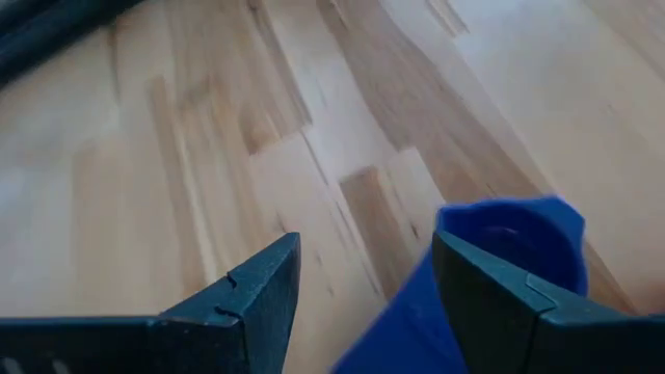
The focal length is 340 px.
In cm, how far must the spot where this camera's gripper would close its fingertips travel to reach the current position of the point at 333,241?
6.3

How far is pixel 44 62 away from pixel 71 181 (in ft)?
0.453

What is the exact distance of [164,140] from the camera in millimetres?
224

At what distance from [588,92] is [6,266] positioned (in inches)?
14.48

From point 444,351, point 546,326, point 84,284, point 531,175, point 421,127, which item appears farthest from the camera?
point 84,284

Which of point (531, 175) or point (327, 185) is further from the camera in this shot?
point (327, 185)

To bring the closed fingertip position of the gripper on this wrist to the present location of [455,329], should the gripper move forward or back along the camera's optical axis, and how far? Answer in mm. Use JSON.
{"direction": "back", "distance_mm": 18}

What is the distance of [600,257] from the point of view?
137 mm

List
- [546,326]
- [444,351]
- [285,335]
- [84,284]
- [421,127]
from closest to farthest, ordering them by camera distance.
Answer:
1. [546,326]
2. [285,335]
3. [444,351]
4. [421,127]
5. [84,284]

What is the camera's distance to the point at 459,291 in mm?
87

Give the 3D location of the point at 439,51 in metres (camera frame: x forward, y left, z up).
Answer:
(0.187, -0.056, 0.076)

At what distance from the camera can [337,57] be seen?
205mm

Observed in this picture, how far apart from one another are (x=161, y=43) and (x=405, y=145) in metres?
0.209

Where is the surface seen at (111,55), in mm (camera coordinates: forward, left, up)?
(270, 183, 107)

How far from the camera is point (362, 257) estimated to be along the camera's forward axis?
164 mm

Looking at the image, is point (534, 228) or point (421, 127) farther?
point (421, 127)

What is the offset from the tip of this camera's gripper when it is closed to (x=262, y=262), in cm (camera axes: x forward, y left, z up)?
(-2.8, 2.9, 0.1)

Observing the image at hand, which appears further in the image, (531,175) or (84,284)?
(84,284)

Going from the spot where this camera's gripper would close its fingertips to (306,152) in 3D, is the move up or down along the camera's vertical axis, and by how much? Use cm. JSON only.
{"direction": "up", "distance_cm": 3.9}

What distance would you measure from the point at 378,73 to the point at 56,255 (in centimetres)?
23.8

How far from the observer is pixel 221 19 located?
0.245 m

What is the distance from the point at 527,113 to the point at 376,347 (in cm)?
12.9

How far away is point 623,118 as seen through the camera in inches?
5.92

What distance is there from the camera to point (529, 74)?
16.9 cm

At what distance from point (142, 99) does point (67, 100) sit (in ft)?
0.267

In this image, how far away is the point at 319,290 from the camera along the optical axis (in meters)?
0.165

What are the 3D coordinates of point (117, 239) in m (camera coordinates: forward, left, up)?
(0.210, 0.138, -0.032)
